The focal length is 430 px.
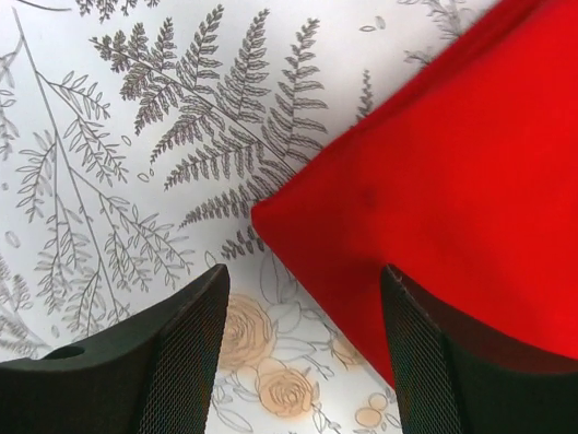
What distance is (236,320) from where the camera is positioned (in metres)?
0.200

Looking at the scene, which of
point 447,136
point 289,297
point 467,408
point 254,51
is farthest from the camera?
point 289,297

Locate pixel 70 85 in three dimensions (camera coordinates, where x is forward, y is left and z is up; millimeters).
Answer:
(179, 90, 54)

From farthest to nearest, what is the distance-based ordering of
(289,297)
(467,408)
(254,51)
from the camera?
1. (289,297)
2. (254,51)
3. (467,408)

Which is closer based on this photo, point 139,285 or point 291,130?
point 291,130

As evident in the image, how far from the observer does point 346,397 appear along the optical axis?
206 millimetres

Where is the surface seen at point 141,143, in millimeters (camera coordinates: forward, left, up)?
(183, 62, 31)

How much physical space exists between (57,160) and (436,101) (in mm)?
156

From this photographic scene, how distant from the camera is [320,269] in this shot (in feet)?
0.566

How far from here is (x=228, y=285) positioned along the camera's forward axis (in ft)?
0.495

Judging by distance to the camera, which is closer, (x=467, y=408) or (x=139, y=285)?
(x=467, y=408)

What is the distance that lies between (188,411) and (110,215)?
0.380 feet

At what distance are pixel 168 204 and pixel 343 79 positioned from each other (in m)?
0.091

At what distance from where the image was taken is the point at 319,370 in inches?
8.02

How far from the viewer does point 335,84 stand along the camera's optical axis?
6.81 inches

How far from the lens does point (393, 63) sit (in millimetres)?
170

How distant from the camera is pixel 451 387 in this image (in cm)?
7.4

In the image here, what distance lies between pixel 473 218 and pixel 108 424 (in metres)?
0.137

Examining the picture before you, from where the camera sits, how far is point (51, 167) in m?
0.188

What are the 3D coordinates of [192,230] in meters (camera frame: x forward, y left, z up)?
(0.191, 0.042, -0.006)

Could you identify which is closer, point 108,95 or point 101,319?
point 108,95

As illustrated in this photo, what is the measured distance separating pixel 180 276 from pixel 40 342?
78 mm
